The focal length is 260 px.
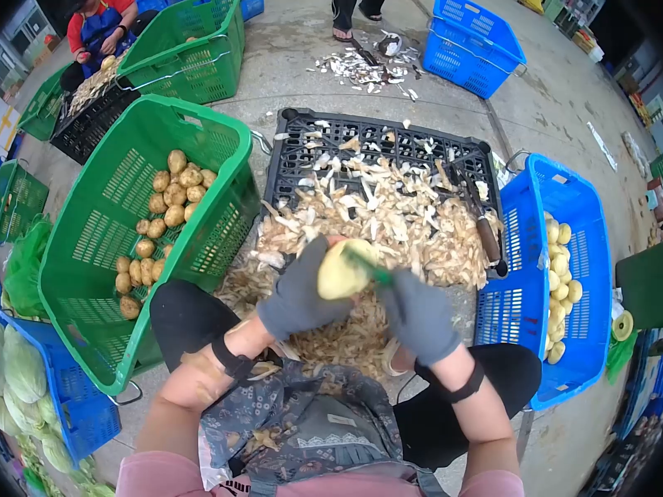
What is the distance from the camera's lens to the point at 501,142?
35.38 inches

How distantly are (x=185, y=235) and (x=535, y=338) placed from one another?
77.0 centimetres

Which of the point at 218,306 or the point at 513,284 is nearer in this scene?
the point at 218,306

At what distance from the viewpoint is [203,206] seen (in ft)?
1.301

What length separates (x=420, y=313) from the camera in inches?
10.11

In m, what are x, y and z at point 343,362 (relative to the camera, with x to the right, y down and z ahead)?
(0.037, 0.329, 0.683)

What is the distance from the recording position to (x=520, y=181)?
544mm

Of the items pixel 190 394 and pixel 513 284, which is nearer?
pixel 190 394

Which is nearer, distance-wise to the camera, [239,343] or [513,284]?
[239,343]

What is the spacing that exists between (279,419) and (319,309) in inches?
9.59

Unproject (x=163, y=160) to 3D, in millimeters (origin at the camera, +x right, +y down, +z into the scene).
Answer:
(-589, -313, 715)

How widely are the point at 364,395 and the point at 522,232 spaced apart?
0.570 m

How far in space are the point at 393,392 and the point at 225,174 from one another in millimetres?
750

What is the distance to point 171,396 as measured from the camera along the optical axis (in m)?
0.229

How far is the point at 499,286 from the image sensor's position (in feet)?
2.111

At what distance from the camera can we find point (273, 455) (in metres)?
0.286

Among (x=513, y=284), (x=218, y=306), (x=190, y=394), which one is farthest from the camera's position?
(x=513, y=284)

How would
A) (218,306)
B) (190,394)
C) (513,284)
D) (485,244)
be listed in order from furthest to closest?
(513,284), (485,244), (218,306), (190,394)

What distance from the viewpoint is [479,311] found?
2.390 ft

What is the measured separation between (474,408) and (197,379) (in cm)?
34.5

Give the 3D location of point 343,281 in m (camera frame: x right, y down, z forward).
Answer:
(0.013, 0.035, 0.264)

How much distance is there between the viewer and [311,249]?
278mm

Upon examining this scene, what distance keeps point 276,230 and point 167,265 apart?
8.33 inches
